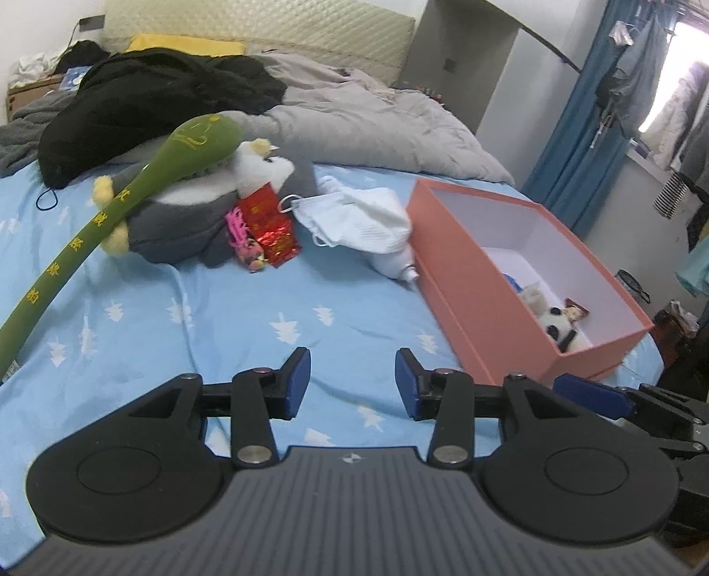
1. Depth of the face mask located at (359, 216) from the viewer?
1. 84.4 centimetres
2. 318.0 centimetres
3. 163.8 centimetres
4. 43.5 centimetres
4.
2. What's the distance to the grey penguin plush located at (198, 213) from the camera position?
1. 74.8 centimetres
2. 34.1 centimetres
2.
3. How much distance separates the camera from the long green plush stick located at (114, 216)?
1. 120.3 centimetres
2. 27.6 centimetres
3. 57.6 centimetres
2.
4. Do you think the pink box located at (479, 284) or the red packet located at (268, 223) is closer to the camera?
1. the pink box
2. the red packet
1.
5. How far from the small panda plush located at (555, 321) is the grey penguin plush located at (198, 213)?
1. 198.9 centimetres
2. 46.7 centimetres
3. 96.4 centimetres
2.
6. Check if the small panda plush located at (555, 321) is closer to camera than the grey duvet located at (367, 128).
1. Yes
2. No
1.
